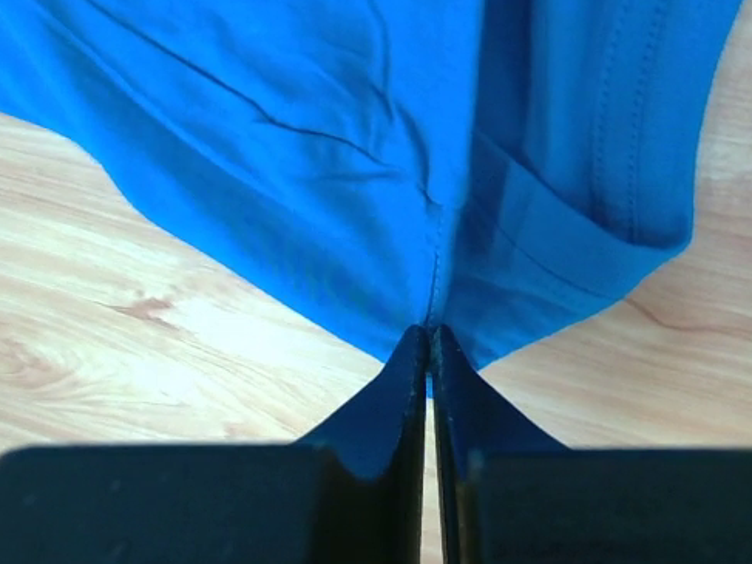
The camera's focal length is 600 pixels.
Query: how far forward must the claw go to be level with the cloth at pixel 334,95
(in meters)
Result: 0.043 m
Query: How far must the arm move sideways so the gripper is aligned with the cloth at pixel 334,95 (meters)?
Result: left 0.023 m
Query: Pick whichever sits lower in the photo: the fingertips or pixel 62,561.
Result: pixel 62,561
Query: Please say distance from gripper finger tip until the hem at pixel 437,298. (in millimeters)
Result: 12 mm
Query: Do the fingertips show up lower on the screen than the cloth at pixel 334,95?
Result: yes
